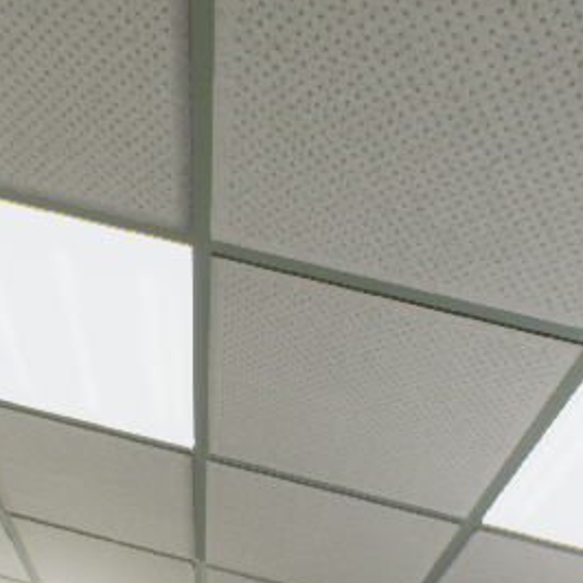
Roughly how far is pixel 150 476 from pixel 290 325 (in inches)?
45.3

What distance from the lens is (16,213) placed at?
1.85 meters

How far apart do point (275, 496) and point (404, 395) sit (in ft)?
2.77

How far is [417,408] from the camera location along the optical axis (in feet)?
6.62

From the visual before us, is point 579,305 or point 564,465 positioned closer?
point 579,305

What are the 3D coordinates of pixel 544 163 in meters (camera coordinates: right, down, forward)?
(0.49, -0.24, 1.42)

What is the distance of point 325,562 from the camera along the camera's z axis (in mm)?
2871

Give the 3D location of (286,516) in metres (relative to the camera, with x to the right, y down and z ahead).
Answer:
(-0.02, 0.90, 2.66)

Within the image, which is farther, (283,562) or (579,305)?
(283,562)

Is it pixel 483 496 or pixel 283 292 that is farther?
pixel 483 496

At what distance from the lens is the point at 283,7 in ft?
4.39

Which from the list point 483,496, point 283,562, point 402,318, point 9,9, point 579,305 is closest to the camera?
point 9,9

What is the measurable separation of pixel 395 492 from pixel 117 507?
129cm

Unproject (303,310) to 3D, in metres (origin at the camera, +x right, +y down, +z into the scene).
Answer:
(0.03, 0.06, 1.85)

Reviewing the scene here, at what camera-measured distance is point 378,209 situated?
62.2 inches

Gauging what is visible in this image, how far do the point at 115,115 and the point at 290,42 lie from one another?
0.43 meters

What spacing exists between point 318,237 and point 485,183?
15.6 inches

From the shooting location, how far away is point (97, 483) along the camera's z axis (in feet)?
9.28

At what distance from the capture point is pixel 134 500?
9.40ft

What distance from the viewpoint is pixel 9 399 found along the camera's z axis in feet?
8.24

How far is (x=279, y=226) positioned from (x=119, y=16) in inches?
21.1

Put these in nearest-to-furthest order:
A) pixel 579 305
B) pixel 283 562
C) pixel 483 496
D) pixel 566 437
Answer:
pixel 579 305 < pixel 566 437 < pixel 483 496 < pixel 283 562

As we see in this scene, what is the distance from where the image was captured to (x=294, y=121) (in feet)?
4.87
